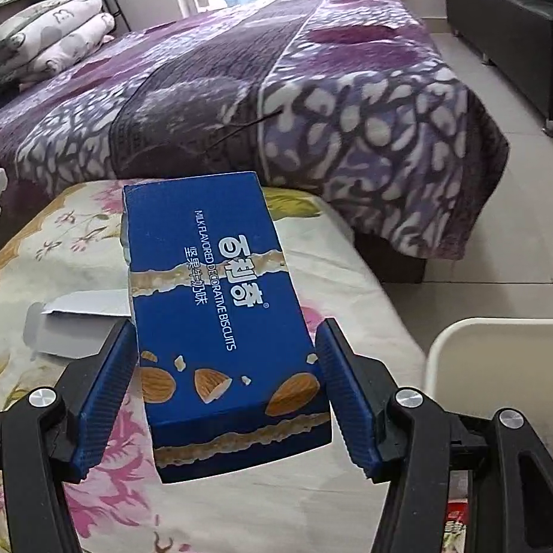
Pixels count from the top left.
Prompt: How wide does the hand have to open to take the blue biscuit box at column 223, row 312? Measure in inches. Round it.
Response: 2 inches

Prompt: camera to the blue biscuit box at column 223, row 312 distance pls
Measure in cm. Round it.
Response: 11 centimetres

